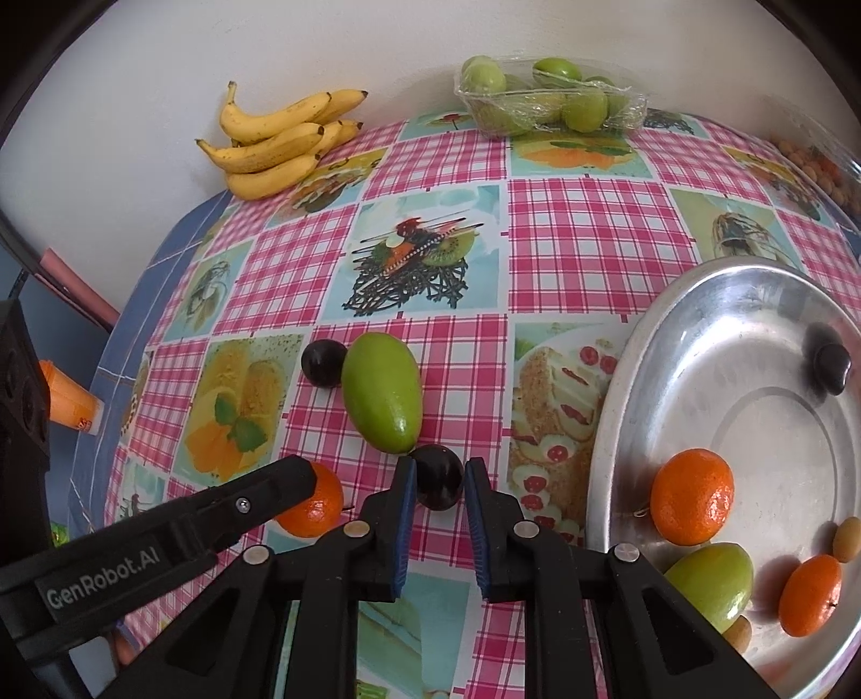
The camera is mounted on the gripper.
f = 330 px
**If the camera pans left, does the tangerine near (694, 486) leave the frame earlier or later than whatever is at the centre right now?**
earlier

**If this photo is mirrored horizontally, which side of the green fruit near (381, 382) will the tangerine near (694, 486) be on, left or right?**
left

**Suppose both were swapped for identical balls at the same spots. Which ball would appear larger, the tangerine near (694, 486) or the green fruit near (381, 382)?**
the tangerine

